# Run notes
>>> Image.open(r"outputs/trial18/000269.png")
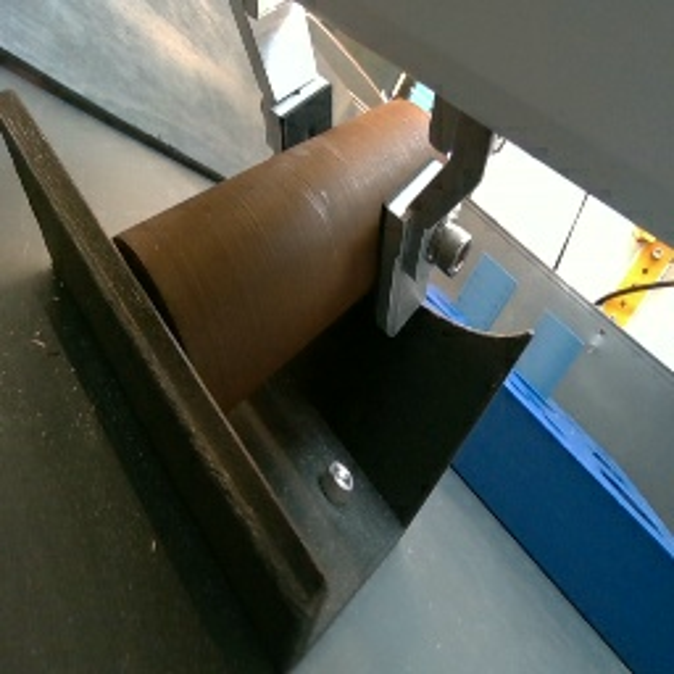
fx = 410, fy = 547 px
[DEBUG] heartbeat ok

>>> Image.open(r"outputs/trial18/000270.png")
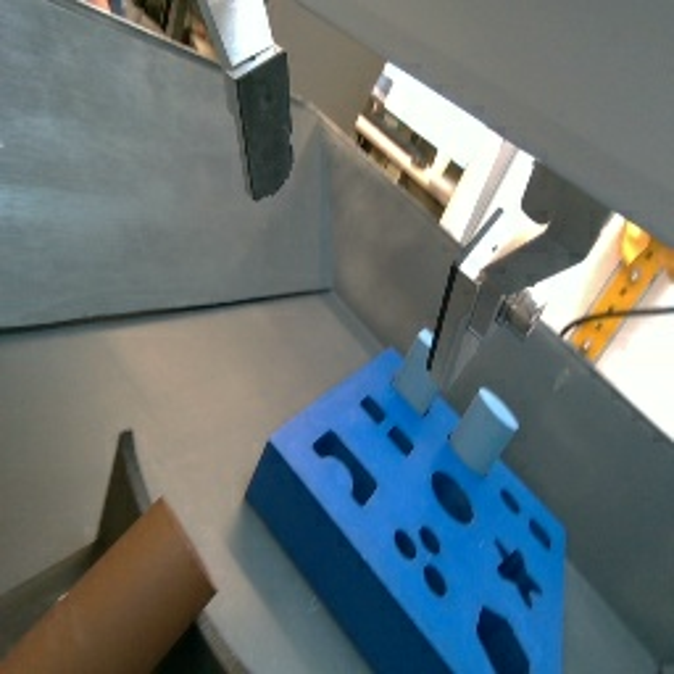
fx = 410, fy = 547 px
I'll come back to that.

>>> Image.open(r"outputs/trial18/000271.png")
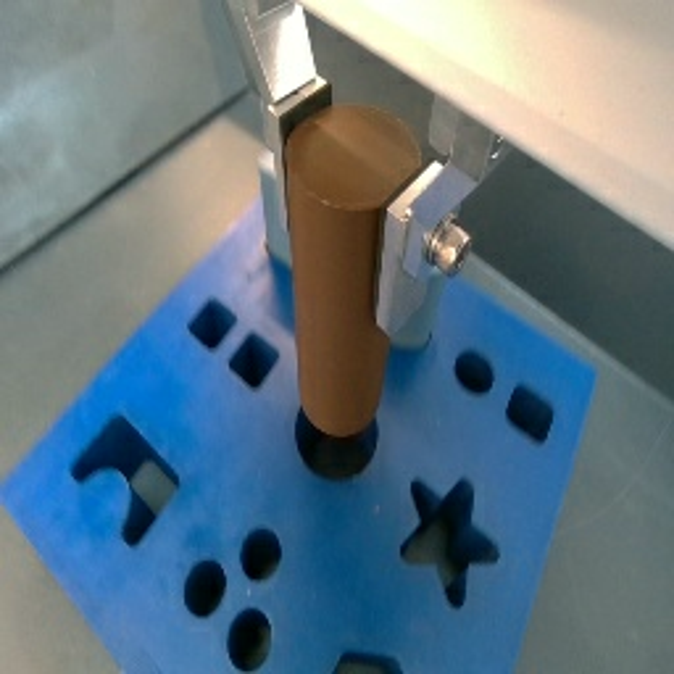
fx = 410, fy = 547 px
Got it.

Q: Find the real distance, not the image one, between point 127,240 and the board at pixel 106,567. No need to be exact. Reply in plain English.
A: The Euclidean distance from point 127,240 to the board at pixel 106,567 measures 9 inches.
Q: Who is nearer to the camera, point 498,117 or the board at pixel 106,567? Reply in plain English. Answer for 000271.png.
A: Out of point 498,117 and the board at pixel 106,567, closest to the camera is point 498,117.
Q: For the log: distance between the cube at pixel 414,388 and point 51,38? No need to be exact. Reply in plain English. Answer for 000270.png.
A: In the real scene, the cube at pixel 414,388 and point 51,38 are separated by 16 inches, point to point.
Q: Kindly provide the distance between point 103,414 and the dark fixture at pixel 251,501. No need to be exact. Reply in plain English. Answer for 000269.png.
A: Measured point to point, point 103,414 and the dark fixture at pixel 251,501 are 2 inches apart.
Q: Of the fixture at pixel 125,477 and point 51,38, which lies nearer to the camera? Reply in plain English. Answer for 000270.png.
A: Of the fixture at pixel 125,477 and point 51,38, the camera is closer to the fixture at pixel 125,477.
